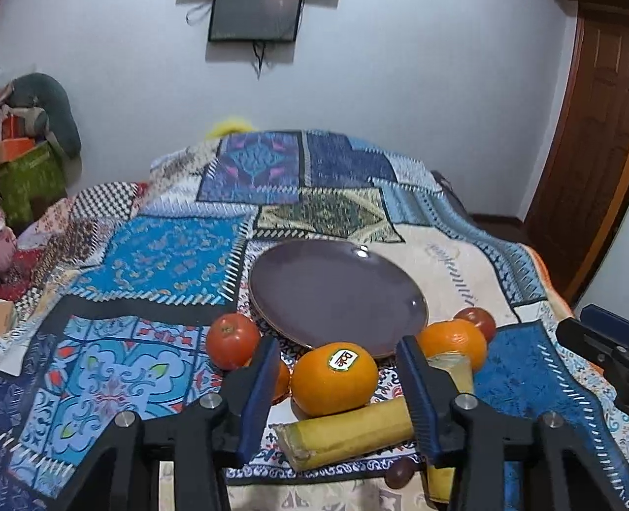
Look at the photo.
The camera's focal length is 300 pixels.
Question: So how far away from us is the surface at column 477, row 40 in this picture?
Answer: 48.3 in.

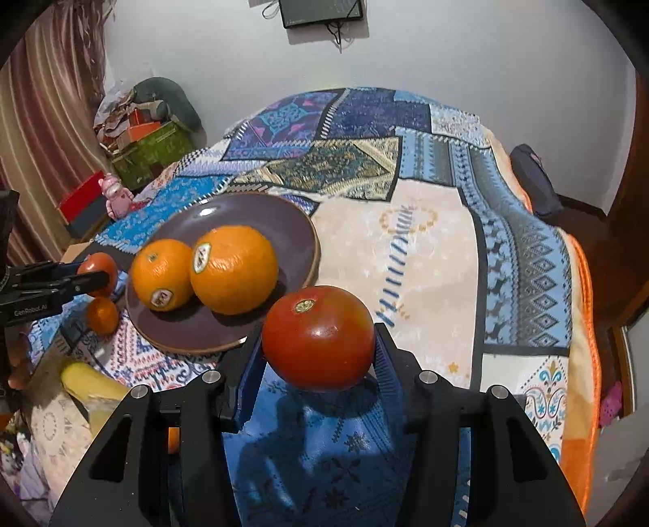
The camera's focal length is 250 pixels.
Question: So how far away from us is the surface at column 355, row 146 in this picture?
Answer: 15.7 in.

